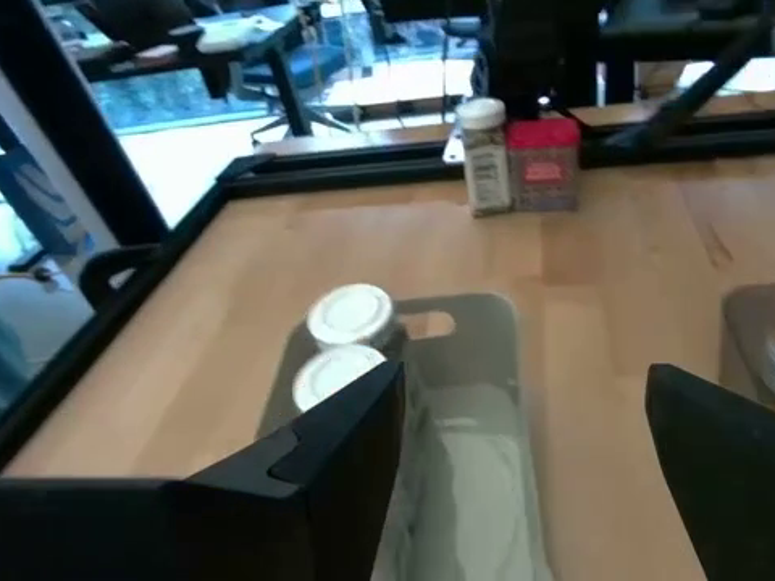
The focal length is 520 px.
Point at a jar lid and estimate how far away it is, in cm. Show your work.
Position in the image: (339, 365)
Edges: (292, 395), (368, 346)
Size in pixels = sqrt((368 - 292)^2 + (395 - 346)^2) = 90 px
Actual size ≈ 4.1 cm
Distance from the camera = focal length * actual size / size in pixels = 520 * 4.1 / 90 = 23.7 cm
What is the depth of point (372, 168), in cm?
62.2
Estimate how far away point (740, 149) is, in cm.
55.9
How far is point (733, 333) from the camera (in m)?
0.263
